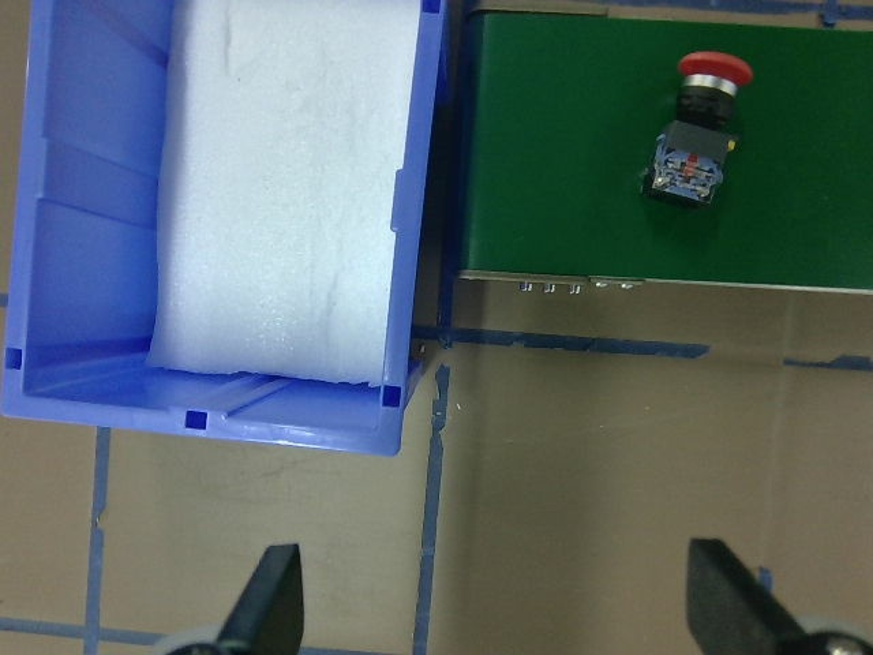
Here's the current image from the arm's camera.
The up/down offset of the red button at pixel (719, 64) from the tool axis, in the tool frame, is 7.1 in up.
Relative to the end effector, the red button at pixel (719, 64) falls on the right.
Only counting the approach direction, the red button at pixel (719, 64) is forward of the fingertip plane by 8.1 in.
